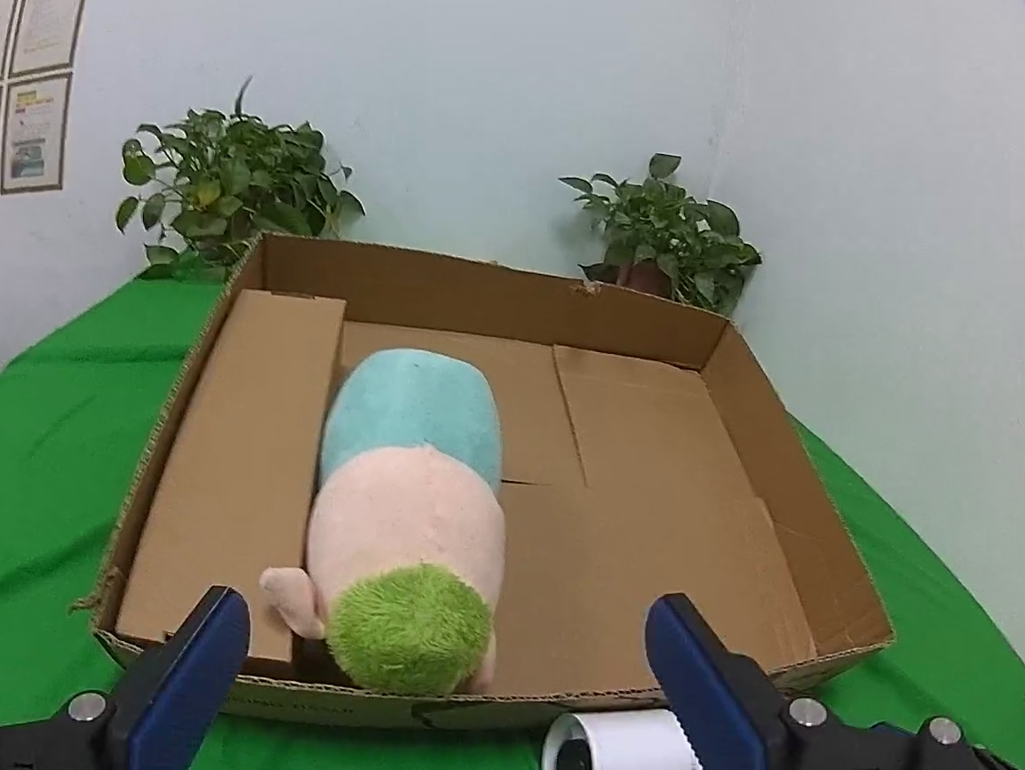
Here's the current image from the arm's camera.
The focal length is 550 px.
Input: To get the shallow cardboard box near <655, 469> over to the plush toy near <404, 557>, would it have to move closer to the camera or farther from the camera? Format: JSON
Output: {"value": "closer"}
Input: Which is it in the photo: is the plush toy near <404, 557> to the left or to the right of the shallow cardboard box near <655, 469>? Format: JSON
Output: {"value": "left"}
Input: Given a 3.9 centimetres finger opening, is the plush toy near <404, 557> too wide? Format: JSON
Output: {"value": true}
